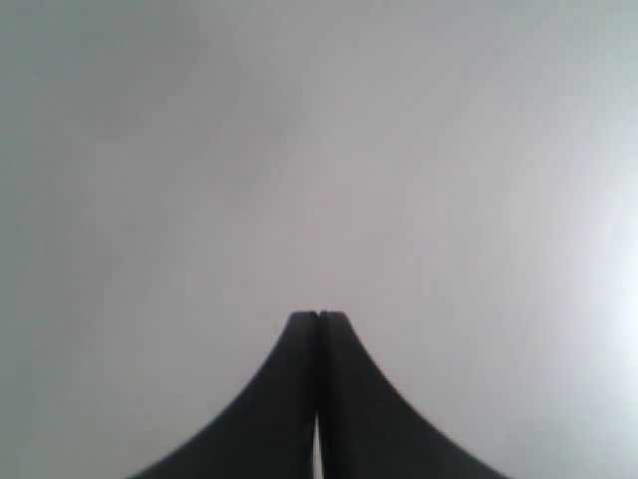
The 3D distance between the surface at (x=257, y=19) and the surface at (x=433, y=153) comes to nine inches.
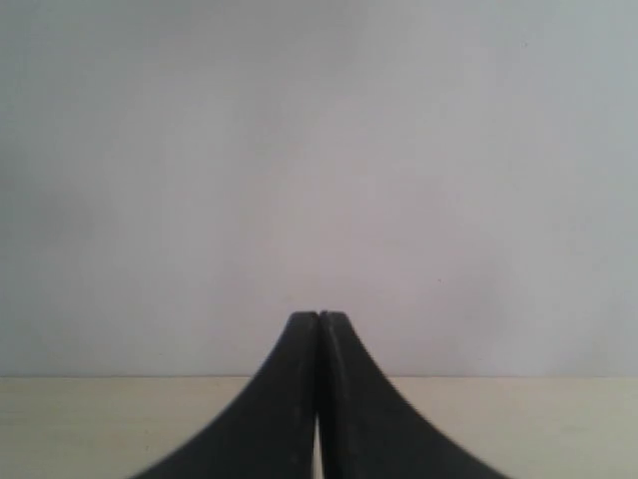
The 3D distance between the surface at (x=344, y=242) and the surface at (x=39, y=364) comes to eighteen inches.
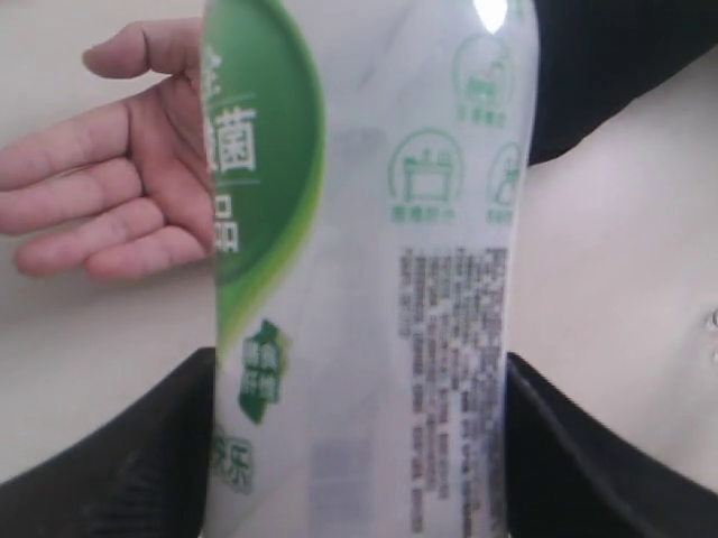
The 3D distance between the surface at (x=629, y=224) and the surface at (x=620, y=350) comes to four inches.
